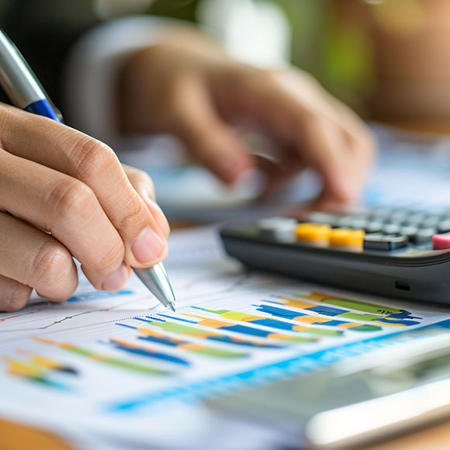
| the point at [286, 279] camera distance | 41cm. |
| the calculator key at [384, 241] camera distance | 39cm. |
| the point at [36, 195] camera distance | 36cm. |
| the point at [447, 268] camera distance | 36cm. |
